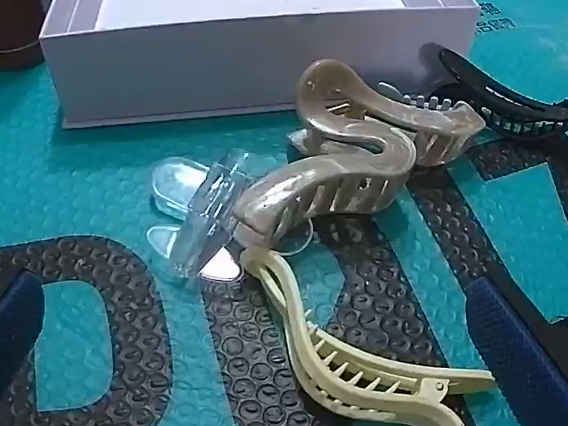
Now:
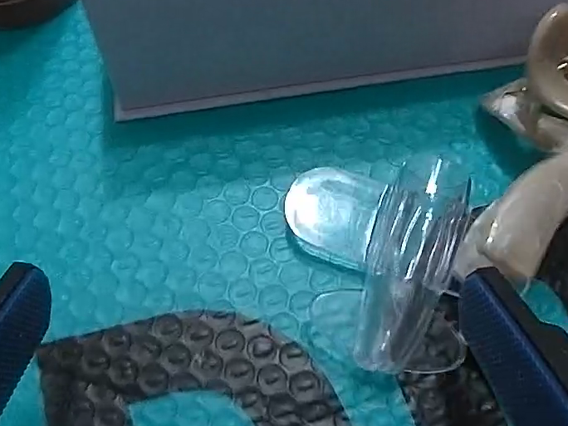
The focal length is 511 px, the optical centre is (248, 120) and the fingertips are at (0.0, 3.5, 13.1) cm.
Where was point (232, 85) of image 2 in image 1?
[141, 109]
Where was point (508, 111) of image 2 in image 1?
[304, 130]
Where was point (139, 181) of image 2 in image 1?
[70, 163]
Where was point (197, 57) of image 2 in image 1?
[111, 87]
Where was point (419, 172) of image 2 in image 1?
[232, 161]
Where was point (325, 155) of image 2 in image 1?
[184, 155]
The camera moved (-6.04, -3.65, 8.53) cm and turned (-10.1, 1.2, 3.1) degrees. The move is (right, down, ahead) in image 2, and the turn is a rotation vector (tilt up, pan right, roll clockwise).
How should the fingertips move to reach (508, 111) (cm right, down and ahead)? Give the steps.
Same point in image 1: (304, 130)
Lens distortion: too large to triangulate
Depth ≈ 14.8 cm
Right of the camera ≈ 8.3 cm
Down from the camera ≈ -0.3 cm
From the fingertips = (right, down, depth) − fingertips = (8.3, -0.3, 14.8) − (0.0, 3.5, 13.1) = (8.3, -3.8, 1.7) cm
Would closing now pinch that exact spot? no
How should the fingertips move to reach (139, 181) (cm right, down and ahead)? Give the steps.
Same point in image 1: (70, 163)
Lens distortion: small
Without the rotation = (70, 163) rotated by (10.1, -1.2, -3.1) degrees = (58, 83)
Shift in y = 83 − 181 = -98 px
Pixels from centre = 83 − 120 = -37 px
Depth = (focal length × move down − pixels from centre × move ahead) / shift = (511 × (-3.65) − (-37) × 8.53) / (-98) = (-1865.15 − (-315.61)) / (-98) = -1549.54 / (-98) = 15.8 cm
Right of the camera = (x − centre x) × depth / focal length = (139 − 248) × 15.8 / 511 = -3.4 cm
Down from the camera = (y − centre y) × depth / focal length = (181 − 120) × 15.8 / 511 = 1.9 cm
From the fingertips = (right, down, depth) − fingertips = (-3.4, 1.9, 15.8) − (0.0, 3.5, 13.1) = (-3.4, -1.6, 2.7) cm
Would closing now pinch that exact spot? no
